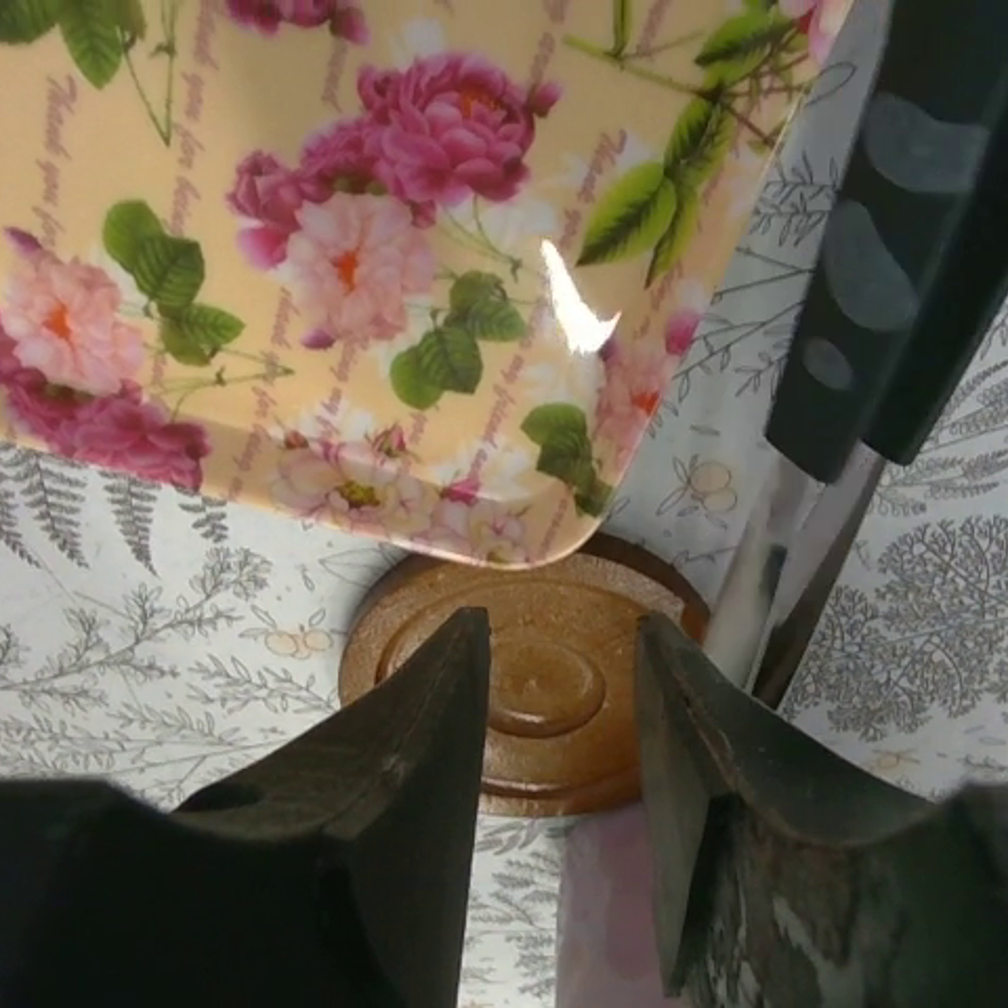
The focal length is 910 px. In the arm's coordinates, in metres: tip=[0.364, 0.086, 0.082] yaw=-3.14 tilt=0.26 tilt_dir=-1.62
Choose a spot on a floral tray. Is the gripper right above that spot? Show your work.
Floral tray: pixel (276, 250)
Spot straight below the gripper: (558, 406)
Error right in the picture: about -0.057 m
Error up in the picture: about 0.038 m
Picture right, in the arm's axes = (cos(yaw), sin(yaw)) = (cos(-3.14), sin(-3.14)) = (-1.000, -0.002)
Picture up, in the arm's axes = (-sin(yaw), cos(yaw)) = (0.002, -1.000)
Move = error right * picture right + error up * picture up = -0.057 * (-1.000, -0.002) + 0.038 * (0.002, -1.000) = (0.057, -0.038) m
New position = tip + move = (0.364, 0.086) + (0.057, -0.038) = (0.421, 0.048) m
Distance to move = sqrt(0.057^2 + (-0.038)^2) = 0.069 m
Lined up (within 0.02 m)? 0.069 >= 0.02, so no
